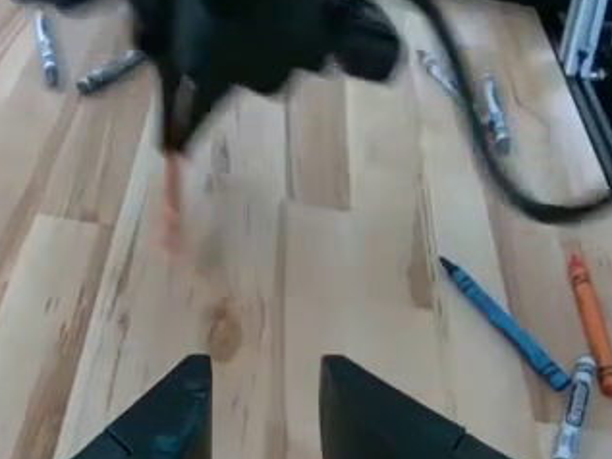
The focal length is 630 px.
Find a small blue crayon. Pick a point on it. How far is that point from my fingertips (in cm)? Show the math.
Where the fingertips would meet: at (272, 388), depth ≈ 11.0 cm
Small blue crayon: at (522, 340), depth ≈ 32.4 cm
Forward = object depth − fingertip depth = 32.4 − 11.0 = 21.4 cm
Right of the fingertips ≈ 15.0 cm
Down from the fingertips ≈ 1.3 cm
Total distance = √(forward² + right² + down²) = √(21.4² + 15.0² + 1.3²) = 26.2 cm
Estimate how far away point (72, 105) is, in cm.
39.8
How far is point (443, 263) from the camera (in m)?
0.35
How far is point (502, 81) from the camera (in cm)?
48.2
